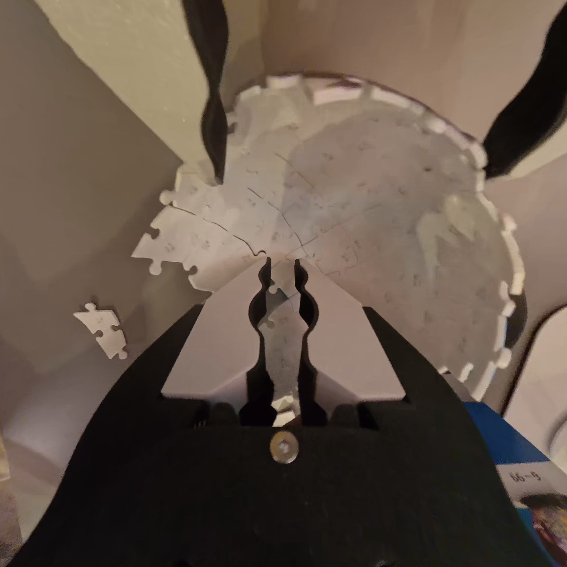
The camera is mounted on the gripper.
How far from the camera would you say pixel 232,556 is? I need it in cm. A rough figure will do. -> 4 cm
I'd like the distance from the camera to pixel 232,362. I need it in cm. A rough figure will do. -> 7 cm
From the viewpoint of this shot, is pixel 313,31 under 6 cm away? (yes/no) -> no
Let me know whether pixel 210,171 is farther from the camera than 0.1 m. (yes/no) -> no
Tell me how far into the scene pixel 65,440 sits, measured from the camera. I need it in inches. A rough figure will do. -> 8 in
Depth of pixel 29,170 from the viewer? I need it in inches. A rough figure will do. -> 6 in
